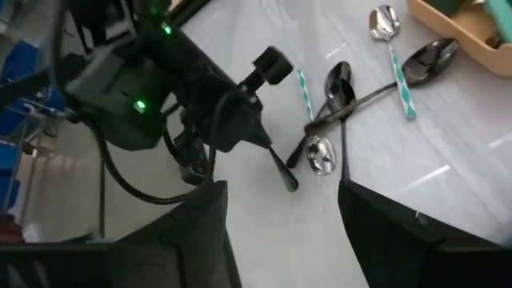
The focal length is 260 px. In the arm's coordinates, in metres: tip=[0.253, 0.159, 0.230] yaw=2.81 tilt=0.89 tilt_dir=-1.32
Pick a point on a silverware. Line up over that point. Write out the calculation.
Silverware: at (427, 63)
Going straight down, the gripper lands at: (381, 220)
Offset right in the picture ≈ 0.079 m
Offset up in the picture ≈ 0.175 m
Picture right, in the arm's axes = (cos(yaw), sin(yaw)) = (cos(2.81), sin(2.81)) = (-0.946, 0.326)
Picture up, in the arm's axes = (-sin(yaw), cos(yaw)) = (-0.326, -0.946)
Move = offset right * picture right + offset up * picture up = 0.079 * (-0.946, 0.326) + 0.175 * (-0.326, -0.946) = (-0.132, -0.140) m
Target = tip + move = (0.253, 0.159) + (-0.132, -0.140) = (0.121, 0.019) m
Distance to move = sqrt((-0.132)^2 + (-0.140)^2) = 0.192 m
Lined up before the move (within 0.02 m)? 0.192 >= 0.02, so no
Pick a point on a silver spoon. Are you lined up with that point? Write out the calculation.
Silver spoon: at (385, 24)
Going straight down, the gripper lands at: (381, 220)
Offset right in the picture ≈ 0.045 m
Offset up in the picture ≈ 0.260 m
Picture right, in the arm's axes = (cos(yaw), sin(yaw)) = (cos(2.81), sin(2.81)) = (-0.946, 0.326)
Picture up, in the arm's axes = (-sin(yaw), cos(yaw)) = (-0.326, -0.946)
Move = offset right * picture right + offset up * picture up = 0.045 * (-0.946, 0.326) + 0.260 * (-0.326, -0.946) = (-0.127, -0.231) m
Target = tip + move = (0.253, 0.159) + (-0.127, -0.231) = (0.126, -0.072) m
Distance to move = sqrt((-0.127)^2 + (-0.231)^2) = 0.264 m
Lined up (within 0.02 m)? 0.264 >= 0.02, so no
